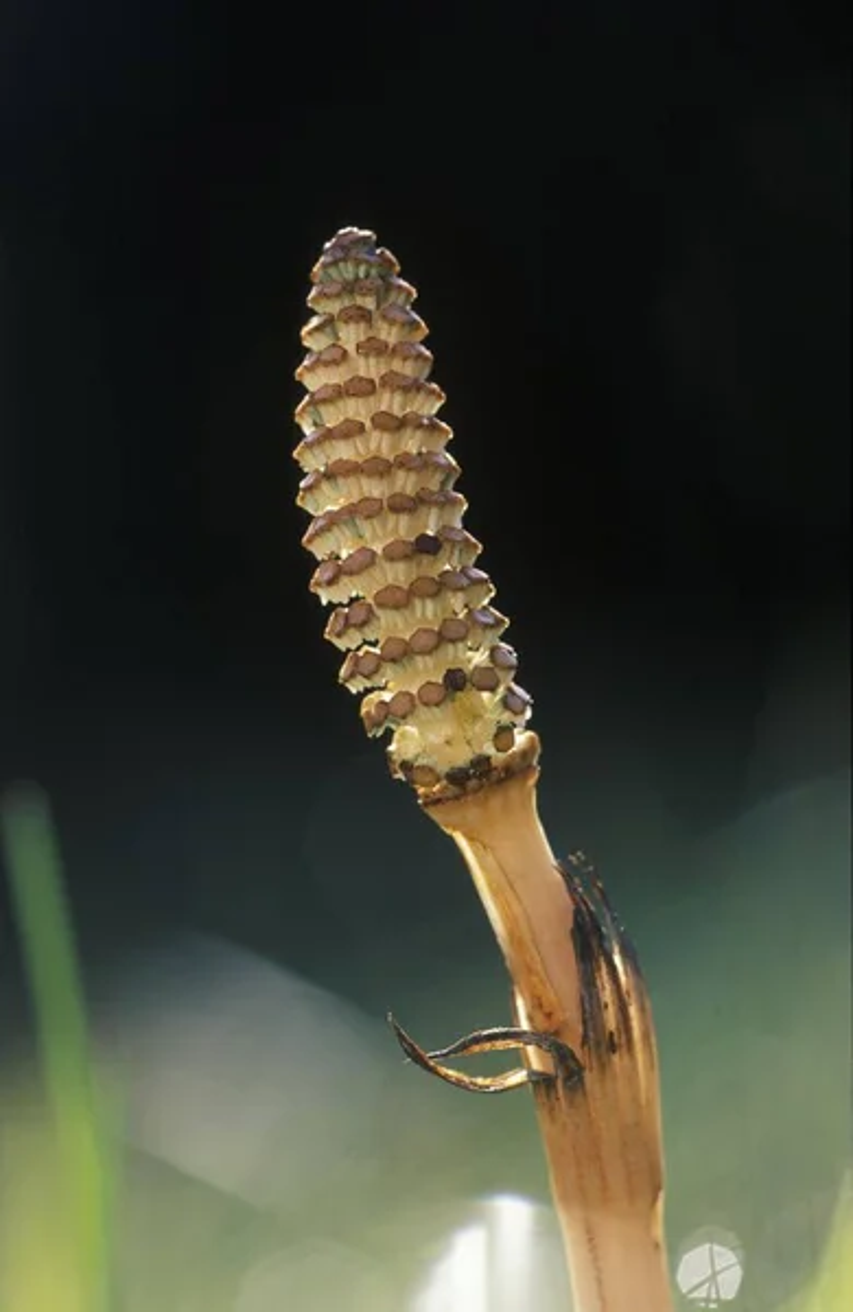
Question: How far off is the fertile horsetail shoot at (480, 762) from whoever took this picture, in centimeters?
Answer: Somewhere near 9.4 cm.

